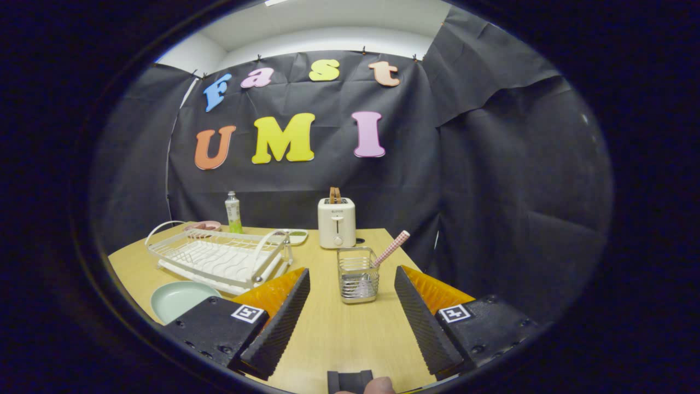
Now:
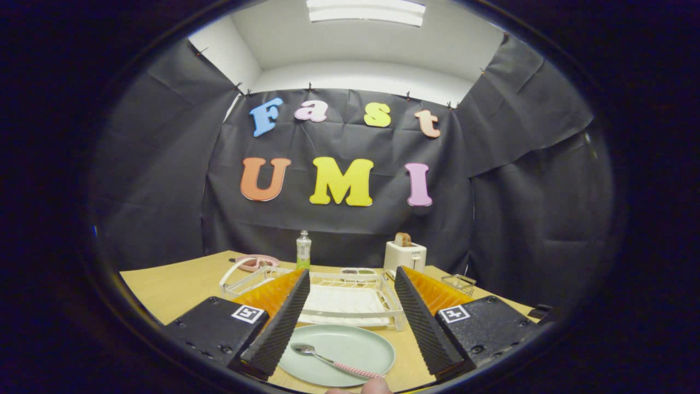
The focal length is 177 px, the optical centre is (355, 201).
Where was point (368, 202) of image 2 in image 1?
[310, 156]
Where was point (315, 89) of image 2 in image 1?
[264, 58]
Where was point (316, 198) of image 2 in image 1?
[258, 158]
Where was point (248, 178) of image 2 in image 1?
[200, 150]
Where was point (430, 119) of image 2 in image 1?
[387, 69]
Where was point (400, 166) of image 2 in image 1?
[346, 116]
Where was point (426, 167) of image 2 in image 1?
[378, 115]
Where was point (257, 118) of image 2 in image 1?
[209, 95]
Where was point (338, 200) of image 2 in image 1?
[278, 157]
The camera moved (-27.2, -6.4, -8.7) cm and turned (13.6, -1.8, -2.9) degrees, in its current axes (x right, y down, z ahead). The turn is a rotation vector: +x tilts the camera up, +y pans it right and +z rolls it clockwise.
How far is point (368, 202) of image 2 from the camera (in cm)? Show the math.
Same point in image 1: (310, 156)
Lens distortion: too large to triangulate
Estimated depth: about 97.7 cm
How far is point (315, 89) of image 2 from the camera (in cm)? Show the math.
Same point in image 1: (264, 58)
Lens distortion: too large to triangulate
Estimated depth: about 103.2 cm
